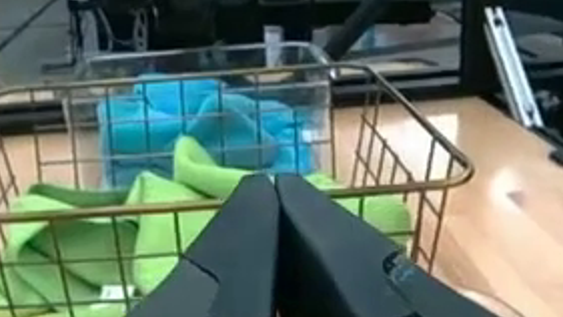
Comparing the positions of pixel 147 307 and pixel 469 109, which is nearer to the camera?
pixel 147 307

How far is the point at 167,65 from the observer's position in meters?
0.636

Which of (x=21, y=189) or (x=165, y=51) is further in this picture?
(x=165, y=51)

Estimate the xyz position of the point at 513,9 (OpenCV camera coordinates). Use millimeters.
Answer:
(1045, -683, 3023)

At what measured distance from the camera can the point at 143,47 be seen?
68.0 centimetres

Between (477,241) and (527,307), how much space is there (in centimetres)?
8.1

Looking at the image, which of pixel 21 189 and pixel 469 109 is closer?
pixel 21 189

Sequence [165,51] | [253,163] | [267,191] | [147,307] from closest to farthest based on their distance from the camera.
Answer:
[147,307], [267,191], [253,163], [165,51]

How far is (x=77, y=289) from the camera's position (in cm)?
37.9

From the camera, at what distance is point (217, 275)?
7.2 cm

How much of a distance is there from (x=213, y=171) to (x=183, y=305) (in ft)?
1.261

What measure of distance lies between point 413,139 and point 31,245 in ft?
1.421

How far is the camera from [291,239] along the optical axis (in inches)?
3.47

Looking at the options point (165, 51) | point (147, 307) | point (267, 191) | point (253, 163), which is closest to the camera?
point (147, 307)

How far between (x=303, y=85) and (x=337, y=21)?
65.9 cm

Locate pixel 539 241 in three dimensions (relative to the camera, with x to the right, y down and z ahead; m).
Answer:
(0.184, 0.059, 0.497)

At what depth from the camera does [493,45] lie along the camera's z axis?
2.488 feet

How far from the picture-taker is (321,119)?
1.795 ft

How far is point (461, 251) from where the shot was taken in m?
0.483

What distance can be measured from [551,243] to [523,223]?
0.098ft

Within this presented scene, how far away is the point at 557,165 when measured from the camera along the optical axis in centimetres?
61.7

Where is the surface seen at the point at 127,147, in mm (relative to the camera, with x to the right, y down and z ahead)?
(-130, -9, 536)

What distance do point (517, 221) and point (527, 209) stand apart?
0.023m
